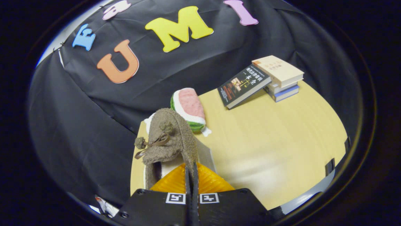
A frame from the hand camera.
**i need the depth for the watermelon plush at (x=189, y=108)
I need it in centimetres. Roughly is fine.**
49 cm

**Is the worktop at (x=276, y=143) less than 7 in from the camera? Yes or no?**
no

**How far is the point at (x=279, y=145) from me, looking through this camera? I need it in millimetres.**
315 mm

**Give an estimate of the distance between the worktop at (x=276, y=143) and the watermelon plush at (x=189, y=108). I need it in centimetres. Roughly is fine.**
39 cm

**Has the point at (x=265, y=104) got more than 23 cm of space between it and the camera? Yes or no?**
yes

